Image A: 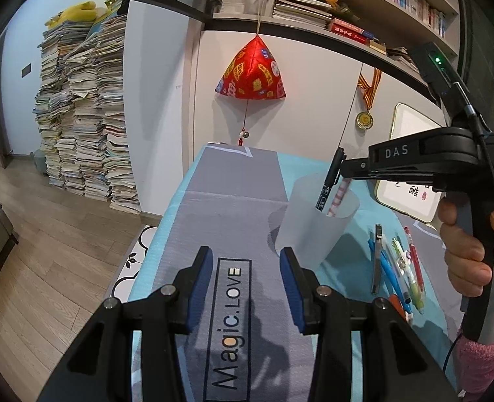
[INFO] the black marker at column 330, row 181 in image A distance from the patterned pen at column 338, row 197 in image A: 22 mm
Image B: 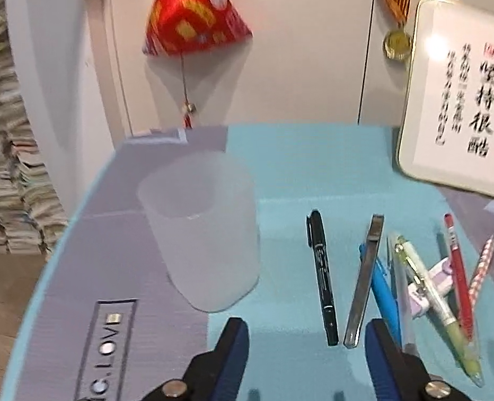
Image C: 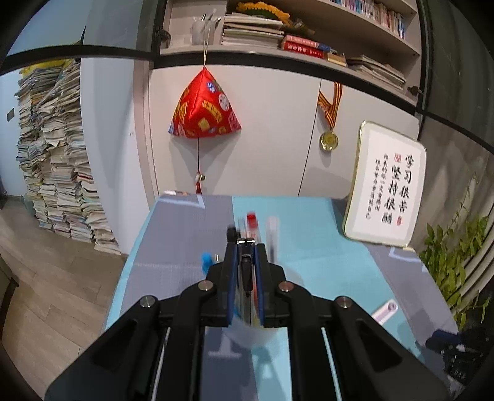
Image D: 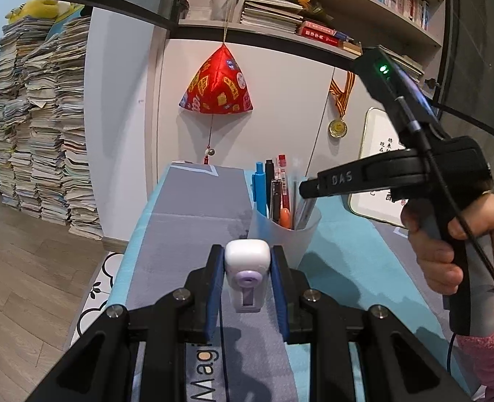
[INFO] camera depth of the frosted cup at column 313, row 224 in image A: 181 mm
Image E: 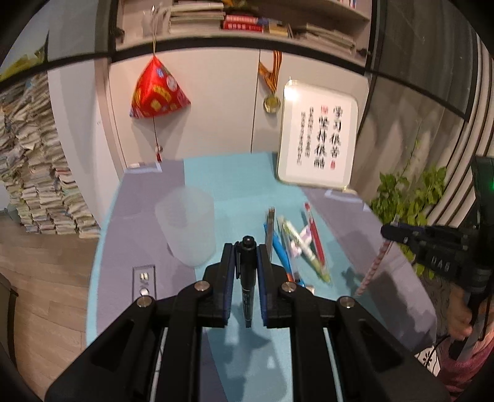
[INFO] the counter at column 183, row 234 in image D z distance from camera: 308 mm
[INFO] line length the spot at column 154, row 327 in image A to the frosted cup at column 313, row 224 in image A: 160 mm
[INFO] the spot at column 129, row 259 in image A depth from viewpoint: 727 mm
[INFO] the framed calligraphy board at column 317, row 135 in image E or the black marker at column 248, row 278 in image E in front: the black marker
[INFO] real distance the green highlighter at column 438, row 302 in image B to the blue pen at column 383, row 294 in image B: 43 mm
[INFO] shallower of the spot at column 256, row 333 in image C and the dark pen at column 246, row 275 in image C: the dark pen at column 246, row 275 in image C
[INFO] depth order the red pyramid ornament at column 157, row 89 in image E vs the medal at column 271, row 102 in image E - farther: the medal
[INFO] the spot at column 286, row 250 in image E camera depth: 281 mm
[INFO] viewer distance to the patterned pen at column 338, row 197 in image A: 203 mm
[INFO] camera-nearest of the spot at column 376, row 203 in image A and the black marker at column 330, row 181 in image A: the black marker at column 330, row 181 in image A
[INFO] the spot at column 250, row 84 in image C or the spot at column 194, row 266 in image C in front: the spot at column 194, row 266 in image C
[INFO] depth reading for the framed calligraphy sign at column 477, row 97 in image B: 304 mm
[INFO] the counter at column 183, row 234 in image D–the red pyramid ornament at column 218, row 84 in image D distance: 342 mm
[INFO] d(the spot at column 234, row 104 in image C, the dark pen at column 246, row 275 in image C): 505 mm
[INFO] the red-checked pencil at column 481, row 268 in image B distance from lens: 230 mm
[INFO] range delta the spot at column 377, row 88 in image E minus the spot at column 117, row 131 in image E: 95 mm
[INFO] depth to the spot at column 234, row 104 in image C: 496 mm
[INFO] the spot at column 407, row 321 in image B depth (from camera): 185 mm
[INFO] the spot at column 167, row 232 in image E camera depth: 217 mm
